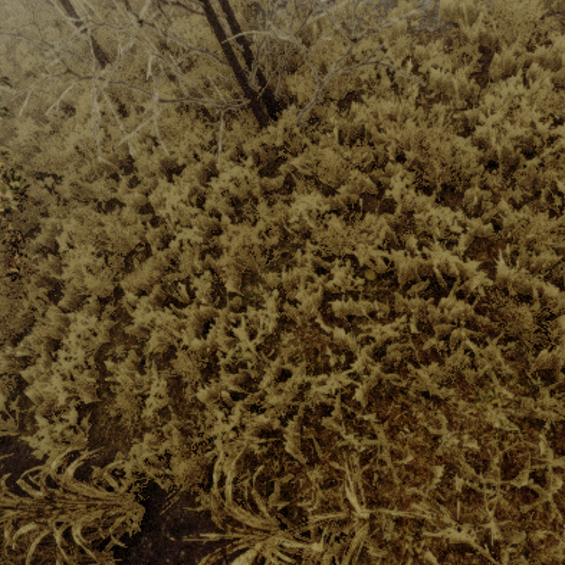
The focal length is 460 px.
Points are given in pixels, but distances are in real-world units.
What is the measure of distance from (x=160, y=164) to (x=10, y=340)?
9.91 ft

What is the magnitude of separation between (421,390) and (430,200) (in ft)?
6.33

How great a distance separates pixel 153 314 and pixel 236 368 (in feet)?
3.44

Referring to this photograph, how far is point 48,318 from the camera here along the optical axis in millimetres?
5566

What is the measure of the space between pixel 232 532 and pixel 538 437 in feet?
8.53

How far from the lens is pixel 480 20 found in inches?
225

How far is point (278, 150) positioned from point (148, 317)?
8.90 ft

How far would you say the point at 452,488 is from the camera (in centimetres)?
415

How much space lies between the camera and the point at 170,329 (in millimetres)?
5054

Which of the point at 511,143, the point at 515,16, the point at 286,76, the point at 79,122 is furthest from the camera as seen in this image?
the point at 79,122

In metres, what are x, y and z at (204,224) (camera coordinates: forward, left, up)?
(5.67, 0.99, 0.74)

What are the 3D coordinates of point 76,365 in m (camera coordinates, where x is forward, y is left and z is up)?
(5.15, 2.33, -0.92)

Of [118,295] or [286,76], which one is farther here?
[286,76]

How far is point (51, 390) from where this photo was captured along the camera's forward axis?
483cm

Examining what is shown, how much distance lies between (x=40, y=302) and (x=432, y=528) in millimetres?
4713

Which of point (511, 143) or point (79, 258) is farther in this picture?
point (79, 258)

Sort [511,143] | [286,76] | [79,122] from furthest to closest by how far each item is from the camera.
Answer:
[79,122] > [286,76] > [511,143]

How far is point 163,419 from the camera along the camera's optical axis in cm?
495

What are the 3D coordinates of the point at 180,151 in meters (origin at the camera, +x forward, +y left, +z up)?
(6.12, 1.43, 1.83)

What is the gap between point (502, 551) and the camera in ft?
12.4

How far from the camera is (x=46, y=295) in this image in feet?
19.8

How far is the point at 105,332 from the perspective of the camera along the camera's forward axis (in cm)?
547

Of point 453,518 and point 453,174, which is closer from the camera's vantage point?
point 453,518
